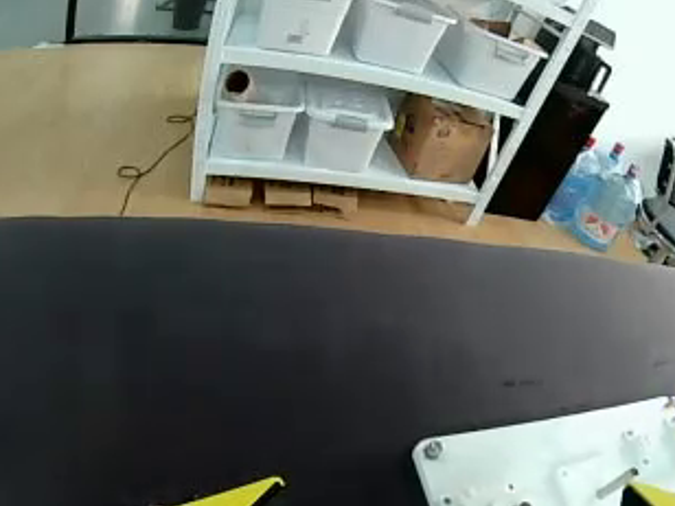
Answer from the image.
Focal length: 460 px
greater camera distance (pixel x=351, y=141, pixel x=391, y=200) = pixel x=391, y=200
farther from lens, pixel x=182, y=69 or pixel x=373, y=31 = pixel x=182, y=69
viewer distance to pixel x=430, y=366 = 1.1 feet
